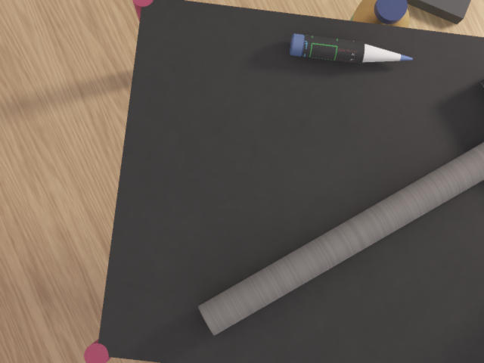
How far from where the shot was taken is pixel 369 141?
618 millimetres

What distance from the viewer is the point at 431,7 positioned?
881 millimetres

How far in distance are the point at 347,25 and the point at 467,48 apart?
0.10 meters

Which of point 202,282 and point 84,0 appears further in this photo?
point 84,0

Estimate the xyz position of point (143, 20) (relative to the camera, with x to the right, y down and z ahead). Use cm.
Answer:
(-7.8, -12.7, 62.0)

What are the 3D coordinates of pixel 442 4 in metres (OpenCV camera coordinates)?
(0.224, -0.198, 0.877)

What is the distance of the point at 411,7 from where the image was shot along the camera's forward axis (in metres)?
0.90

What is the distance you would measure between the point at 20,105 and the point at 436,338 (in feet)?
1.71

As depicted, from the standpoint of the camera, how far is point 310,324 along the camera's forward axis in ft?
1.98

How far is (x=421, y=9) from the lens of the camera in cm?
89.9

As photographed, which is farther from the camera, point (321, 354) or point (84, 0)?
point (84, 0)

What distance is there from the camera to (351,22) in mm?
626

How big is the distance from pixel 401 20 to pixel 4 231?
0.48 m

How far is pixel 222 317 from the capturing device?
22.72 inches

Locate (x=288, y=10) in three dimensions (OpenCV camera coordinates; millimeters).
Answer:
(53, -195, 894)

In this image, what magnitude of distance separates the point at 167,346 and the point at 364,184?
0.647 ft

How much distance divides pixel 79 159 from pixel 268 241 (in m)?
0.34

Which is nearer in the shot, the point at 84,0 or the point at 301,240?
the point at 301,240

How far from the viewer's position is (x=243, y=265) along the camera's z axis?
0.61m

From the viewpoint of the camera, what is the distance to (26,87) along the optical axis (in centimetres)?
87.6

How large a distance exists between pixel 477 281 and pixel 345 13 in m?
0.40
